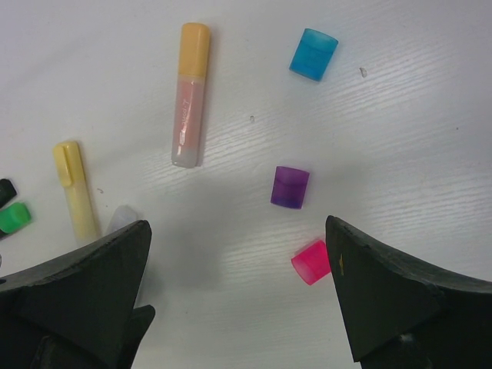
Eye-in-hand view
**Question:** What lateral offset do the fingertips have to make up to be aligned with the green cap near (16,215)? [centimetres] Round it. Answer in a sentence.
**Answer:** For the fingers to line up with the green cap near (16,215), the hand should shift 25 centimetres to the left.

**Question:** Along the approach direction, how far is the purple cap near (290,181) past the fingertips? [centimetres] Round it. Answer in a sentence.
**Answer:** Along where the gripper points, the separation between its tips and the purple cap near (290,181) is 8 centimetres.

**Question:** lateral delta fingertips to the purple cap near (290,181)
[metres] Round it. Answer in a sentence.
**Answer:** The lateral shift required before the jaws line up with the purple cap near (290,181) is 0.04 metres to the right.

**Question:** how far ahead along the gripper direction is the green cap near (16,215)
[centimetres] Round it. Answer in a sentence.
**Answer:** The axial distance from the jaws to the green cap near (16,215) is 11 centimetres.

